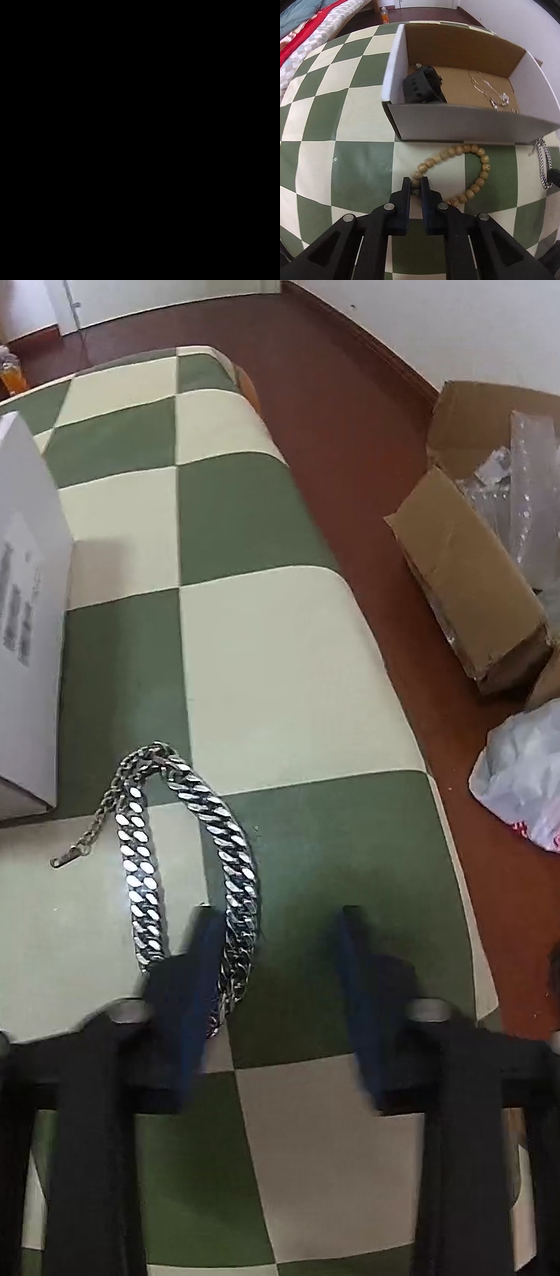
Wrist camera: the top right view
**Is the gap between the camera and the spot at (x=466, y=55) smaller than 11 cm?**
No

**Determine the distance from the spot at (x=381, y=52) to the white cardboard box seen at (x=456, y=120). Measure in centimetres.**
18.3

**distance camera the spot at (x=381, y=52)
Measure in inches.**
7.1

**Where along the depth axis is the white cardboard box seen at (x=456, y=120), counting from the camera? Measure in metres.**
0.090

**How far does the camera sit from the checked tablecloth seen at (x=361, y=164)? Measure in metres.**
0.128

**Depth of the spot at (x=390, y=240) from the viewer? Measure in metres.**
0.104

